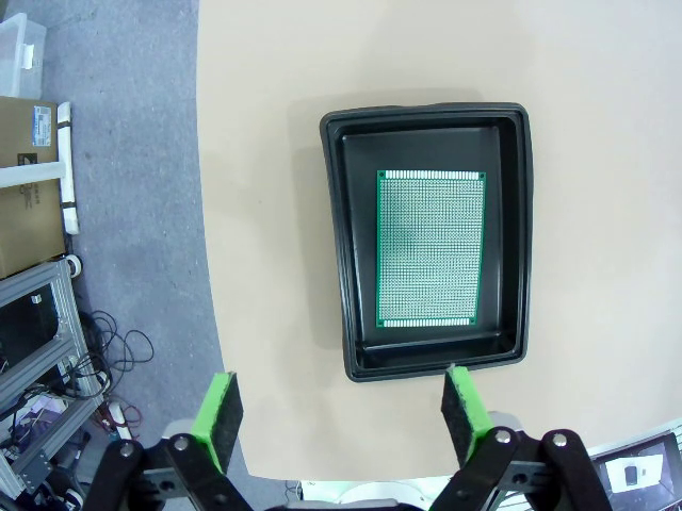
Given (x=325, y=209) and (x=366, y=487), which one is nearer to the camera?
(x=325, y=209)

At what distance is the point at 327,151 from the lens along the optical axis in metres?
0.232

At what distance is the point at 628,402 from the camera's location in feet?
1.032

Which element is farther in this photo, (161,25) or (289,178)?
(161,25)

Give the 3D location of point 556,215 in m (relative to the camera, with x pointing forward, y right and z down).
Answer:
(0.268, 0.169, -0.035)

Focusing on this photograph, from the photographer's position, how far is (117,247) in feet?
3.918

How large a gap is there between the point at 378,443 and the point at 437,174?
24.3 centimetres

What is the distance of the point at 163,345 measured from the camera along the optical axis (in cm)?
128.3

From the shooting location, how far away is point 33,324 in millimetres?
992

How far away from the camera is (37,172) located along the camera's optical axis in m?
0.982

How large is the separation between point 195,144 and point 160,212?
253 mm

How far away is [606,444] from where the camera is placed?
332mm

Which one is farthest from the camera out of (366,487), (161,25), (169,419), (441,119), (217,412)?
(169,419)

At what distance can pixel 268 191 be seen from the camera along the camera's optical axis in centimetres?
27.1

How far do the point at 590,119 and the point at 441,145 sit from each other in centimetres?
13.2

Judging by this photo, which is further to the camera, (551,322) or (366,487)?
(366,487)

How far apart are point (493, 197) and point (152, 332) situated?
1321mm

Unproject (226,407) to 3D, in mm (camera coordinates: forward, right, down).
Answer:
(117, -38, 48)

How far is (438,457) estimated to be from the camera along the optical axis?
13.09 inches

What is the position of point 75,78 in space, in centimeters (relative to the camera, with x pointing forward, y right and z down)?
(103.5, -95.7, -65.6)

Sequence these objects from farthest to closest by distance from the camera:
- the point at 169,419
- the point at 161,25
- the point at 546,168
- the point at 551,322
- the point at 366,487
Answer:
1. the point at 169,419
2. the point at 161,25
3. the point at 366,487
4. the point at 551,322
5. the point at 546,168

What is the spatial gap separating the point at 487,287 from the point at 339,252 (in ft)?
0.400

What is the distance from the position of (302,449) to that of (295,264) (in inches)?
7.23
